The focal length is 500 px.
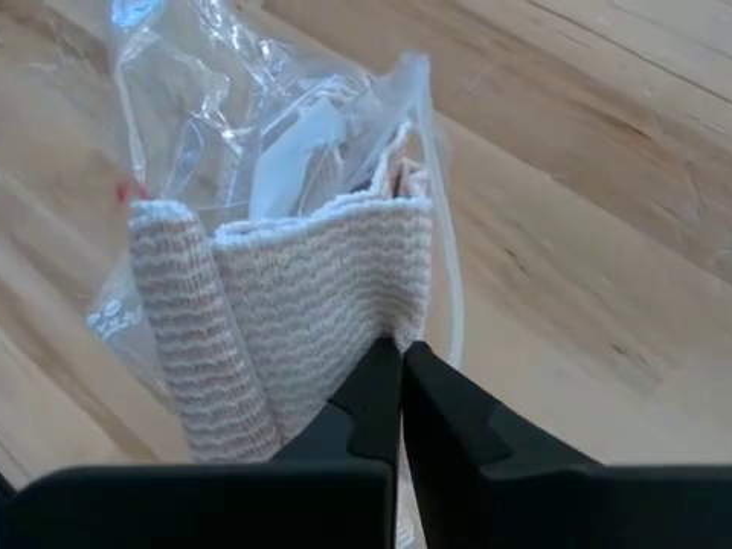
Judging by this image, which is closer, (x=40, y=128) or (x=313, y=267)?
(x=313, y=267)

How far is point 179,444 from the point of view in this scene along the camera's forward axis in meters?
0.233

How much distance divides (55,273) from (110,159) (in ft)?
0.242

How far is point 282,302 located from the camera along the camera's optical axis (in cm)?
10.8

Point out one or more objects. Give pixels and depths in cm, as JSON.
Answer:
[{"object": "beige woven bandage", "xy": [293, 307], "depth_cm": 10.8}]

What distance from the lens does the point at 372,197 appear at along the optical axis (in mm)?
106

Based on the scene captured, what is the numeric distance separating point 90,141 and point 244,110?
8.8cm

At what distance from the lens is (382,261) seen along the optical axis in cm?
10.8

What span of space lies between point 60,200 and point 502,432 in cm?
24.4

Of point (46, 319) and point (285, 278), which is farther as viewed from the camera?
point (46, 319)

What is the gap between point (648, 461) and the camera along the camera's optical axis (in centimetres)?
15.2

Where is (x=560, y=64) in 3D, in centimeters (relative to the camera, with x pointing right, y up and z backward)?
(5.6, 6.0, -14.2)

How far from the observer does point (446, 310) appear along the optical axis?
6.64 inches

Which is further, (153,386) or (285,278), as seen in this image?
(153,386)

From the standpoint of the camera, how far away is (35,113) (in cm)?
23.0

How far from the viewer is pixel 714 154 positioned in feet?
0.434

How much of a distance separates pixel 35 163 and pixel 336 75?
168 millimetres

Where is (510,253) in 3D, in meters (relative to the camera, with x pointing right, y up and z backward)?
(0.045, 0.006, -0.157)
